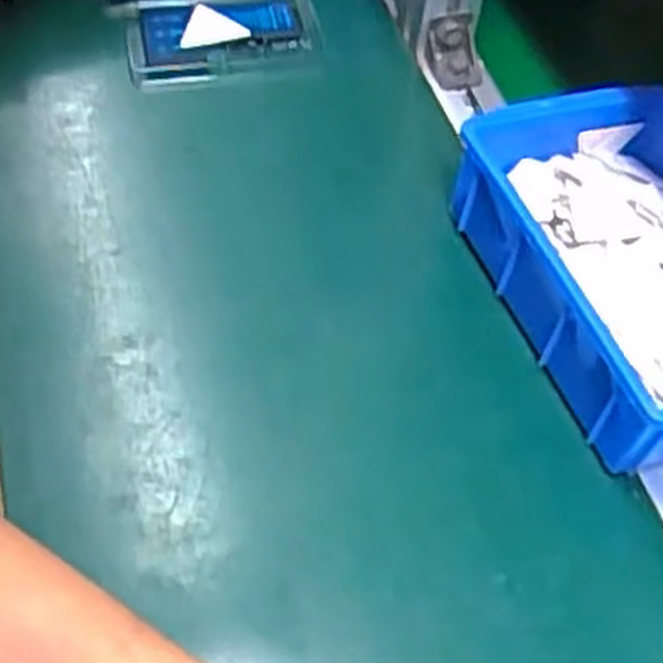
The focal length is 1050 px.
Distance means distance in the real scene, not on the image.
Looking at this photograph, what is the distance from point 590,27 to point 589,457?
392mm

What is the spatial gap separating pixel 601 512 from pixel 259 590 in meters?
0.166

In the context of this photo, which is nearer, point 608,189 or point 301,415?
point 301,415

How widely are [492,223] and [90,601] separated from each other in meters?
0.281

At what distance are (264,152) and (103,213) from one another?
4.08 inches

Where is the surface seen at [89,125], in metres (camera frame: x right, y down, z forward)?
(-0.146, -0.124, 0.622)

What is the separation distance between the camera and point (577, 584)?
484 mm

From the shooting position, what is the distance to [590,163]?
604mm

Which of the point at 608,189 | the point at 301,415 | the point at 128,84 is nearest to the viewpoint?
the point at 301,415

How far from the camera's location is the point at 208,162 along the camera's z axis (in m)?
0.609

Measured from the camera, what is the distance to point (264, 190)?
0.596 metres

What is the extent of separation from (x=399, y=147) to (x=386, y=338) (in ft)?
0.498

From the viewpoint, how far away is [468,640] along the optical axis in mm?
464

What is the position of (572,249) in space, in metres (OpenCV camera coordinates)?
(0.122, -0.042, 0.546)

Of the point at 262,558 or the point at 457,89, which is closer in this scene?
the point at 262,558

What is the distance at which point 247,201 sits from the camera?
0.590 metres

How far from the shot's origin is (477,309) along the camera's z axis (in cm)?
57.5

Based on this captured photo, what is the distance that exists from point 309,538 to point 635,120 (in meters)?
0.299

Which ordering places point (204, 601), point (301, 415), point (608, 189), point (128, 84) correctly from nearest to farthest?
point (204, 601)
point (301, 415)
point (608, 189)
point (128, 84)

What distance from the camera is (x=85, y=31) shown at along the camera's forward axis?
0.694 meters

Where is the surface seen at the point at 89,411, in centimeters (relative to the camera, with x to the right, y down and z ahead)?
(-11.9, 3.9, 51.5)

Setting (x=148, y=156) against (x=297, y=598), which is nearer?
(x=297, y=598)

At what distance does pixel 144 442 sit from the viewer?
50.2cm
